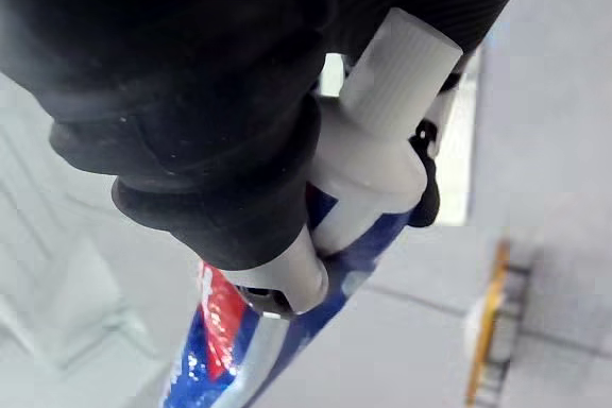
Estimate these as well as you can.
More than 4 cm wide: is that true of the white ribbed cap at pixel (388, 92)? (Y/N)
N
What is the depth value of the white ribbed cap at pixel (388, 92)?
It's roughly 8.8 cm from the lens.
